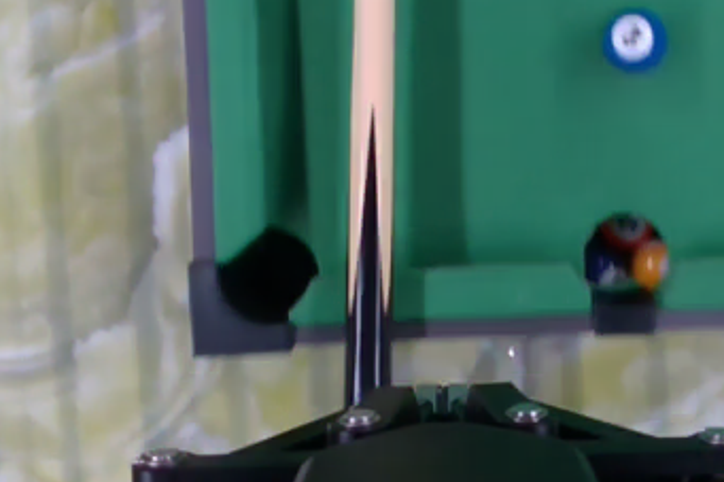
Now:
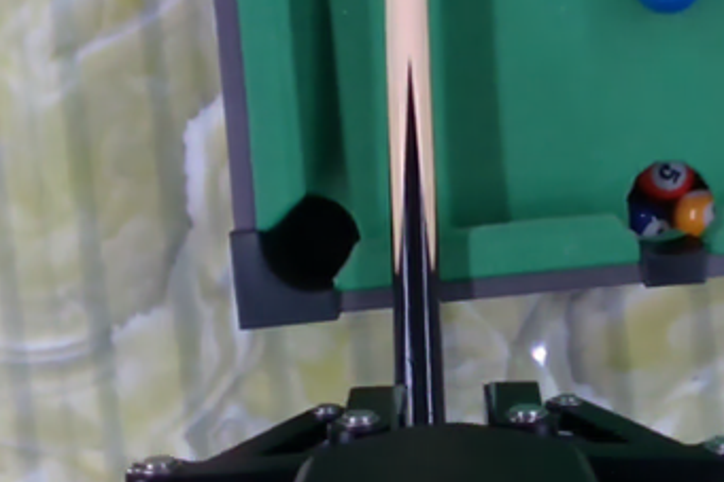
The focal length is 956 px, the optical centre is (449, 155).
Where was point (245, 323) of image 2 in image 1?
[199, 351]
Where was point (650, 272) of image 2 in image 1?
[601, 323]
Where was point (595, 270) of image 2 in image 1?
[545, 319]
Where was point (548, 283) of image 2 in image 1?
[500, 327]
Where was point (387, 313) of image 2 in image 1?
[340, 347]
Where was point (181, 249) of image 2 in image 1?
[146, 269]
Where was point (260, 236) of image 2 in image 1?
[217, 269]
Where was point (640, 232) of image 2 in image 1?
[595, 281]
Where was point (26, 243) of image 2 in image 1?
out of view
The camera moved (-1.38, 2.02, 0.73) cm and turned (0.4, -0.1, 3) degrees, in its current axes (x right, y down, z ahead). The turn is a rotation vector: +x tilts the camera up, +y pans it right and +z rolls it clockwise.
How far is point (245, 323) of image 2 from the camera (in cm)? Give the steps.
Same point in image 1: (199, 351)
Lens distortion: small
With the camera's turn undone = (199, 351) rotated by (-0.4, 0.1, -3) degrees = (211, 371)
Shift in y = 371 - 323 = 48 px
Pixels from centre = 371 - 155 = 216 px
Depth = (focal length × move down - pixels from centre × move ahead) / shift = (956 × 2.02 - 216 × 0.73) / 48 = (1931.12 - 157.68) / 48 = 1773.44 / 48 = 36.9 cm
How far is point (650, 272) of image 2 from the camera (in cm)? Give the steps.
Same point in image 1: (601, 323)
Lens distortion: small
With the camera's turn undone = (601, 323) rotated by (-0.4, 0.1, -3) degrees = (612, 322)
Shift in y = 322 - 272 = 50 px
Pixels from centre = 322 - 155 = 167 px
Depth = (focal length × move down - pixels from centre × move ahead) / shift = (956 × 2.02 - 167 × 0.73) / 50 = (1931.12 - 121.91) / 50 = 1809.21 / 50 = 36.2 cm
